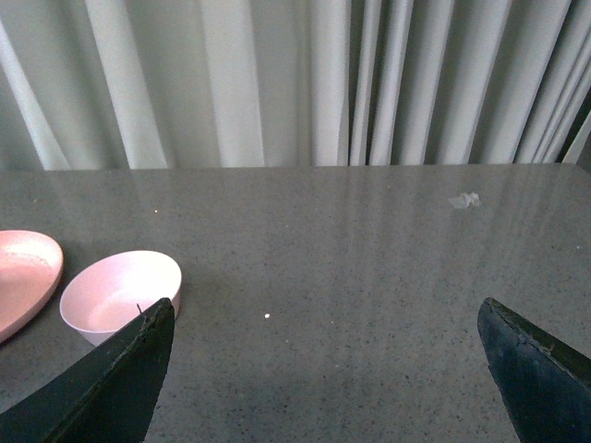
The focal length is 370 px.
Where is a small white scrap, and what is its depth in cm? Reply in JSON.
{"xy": [460, 202], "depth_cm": 62.5}
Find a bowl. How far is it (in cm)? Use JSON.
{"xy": [124, 283], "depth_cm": 43.2}
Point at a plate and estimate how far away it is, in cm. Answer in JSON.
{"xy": [31, 257], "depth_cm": 48.4}
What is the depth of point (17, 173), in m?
0.732
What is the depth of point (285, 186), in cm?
67.9
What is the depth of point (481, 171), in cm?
73.7
